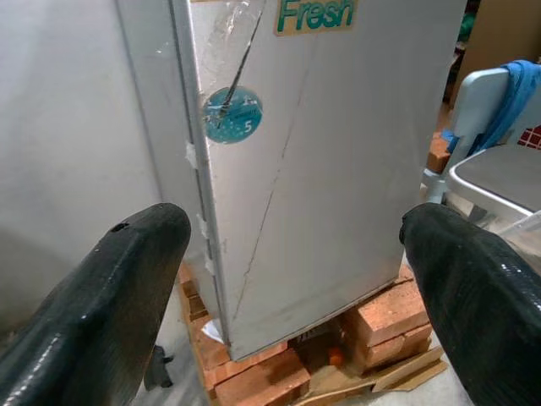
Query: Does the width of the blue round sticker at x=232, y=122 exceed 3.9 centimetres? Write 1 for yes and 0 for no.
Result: 1
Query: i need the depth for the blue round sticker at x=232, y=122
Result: Approx. 41.4 centimetres
